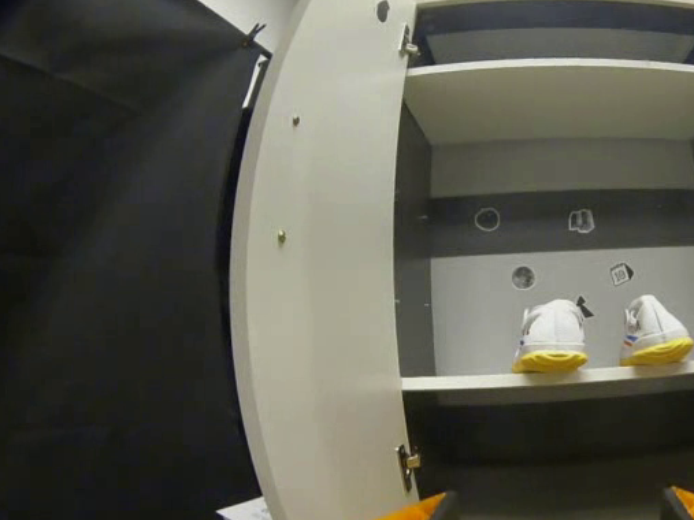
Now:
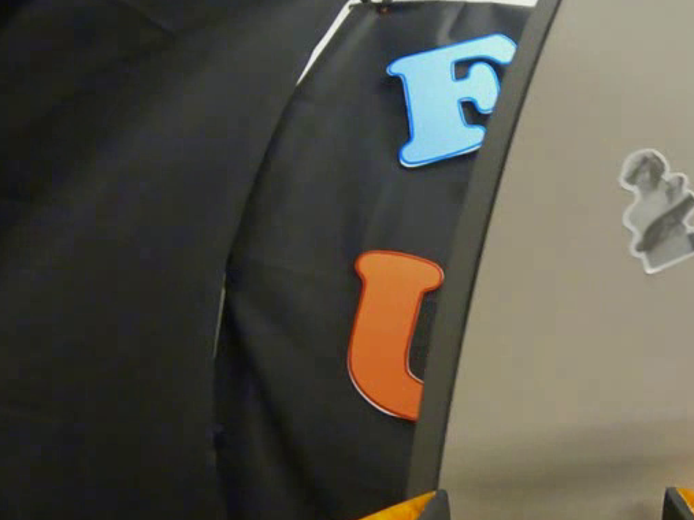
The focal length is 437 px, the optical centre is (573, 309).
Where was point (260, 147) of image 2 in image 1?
[223, 185]
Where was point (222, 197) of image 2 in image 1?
[205, 226]
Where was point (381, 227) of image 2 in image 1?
hidden
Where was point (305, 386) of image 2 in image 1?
hidden
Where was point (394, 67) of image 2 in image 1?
hidden
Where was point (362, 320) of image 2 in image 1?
hidden
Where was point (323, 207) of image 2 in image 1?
hidden
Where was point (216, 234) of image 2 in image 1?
[207, 254]
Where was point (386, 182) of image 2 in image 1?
hidden
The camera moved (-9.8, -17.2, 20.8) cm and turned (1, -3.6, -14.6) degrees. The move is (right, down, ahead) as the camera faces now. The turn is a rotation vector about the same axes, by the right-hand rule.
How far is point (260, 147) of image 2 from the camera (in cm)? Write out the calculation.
Match in image 1: (223, 185)
Lens distortion: too large to triangulate
Depth: about 58.9 cm
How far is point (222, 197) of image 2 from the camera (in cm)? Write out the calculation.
Match in image 1: (205, 226)
Lens distortion: too large to triangulate
Depth: about 53.3 cm
